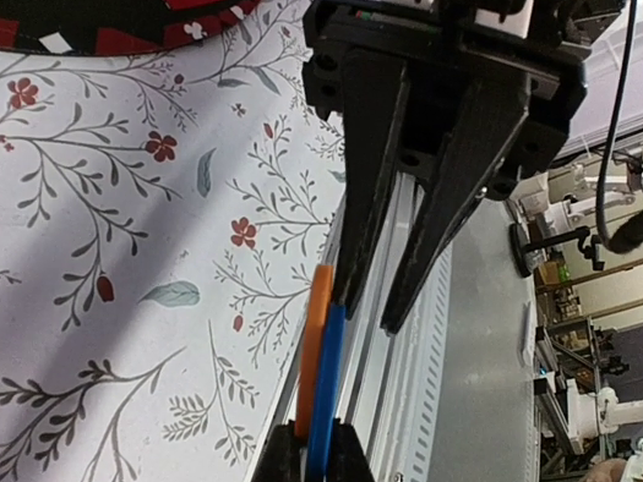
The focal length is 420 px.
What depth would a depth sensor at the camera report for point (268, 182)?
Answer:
Its depth is about 25 centimeters.
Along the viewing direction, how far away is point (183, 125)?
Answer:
Roughly 21 centimeters from the viewpoint.
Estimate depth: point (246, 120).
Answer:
About 25 centimeters from the camera.
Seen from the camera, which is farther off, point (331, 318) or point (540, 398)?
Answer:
Point (540, 398) is farther.
